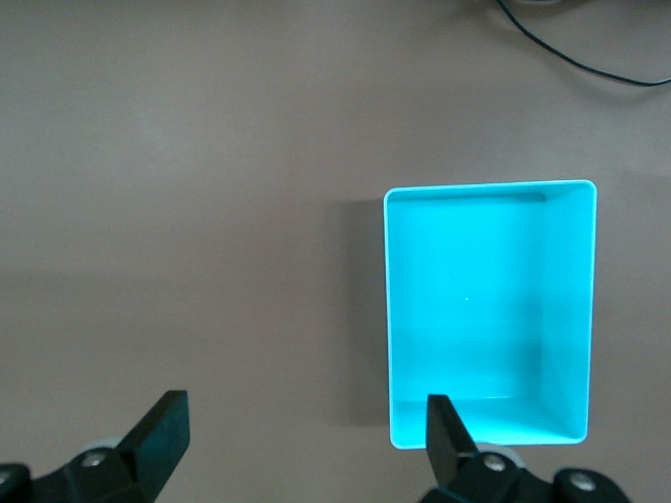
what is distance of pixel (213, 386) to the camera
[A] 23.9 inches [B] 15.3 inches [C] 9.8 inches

[A] 23.9 inches

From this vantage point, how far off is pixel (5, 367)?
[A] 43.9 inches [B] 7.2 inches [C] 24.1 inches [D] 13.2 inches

[C] 24.1 inches

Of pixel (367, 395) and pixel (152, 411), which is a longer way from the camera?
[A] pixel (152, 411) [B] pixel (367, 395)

[B] pixel (367, 395)

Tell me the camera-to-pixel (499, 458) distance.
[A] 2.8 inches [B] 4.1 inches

[B] 4.1 inches

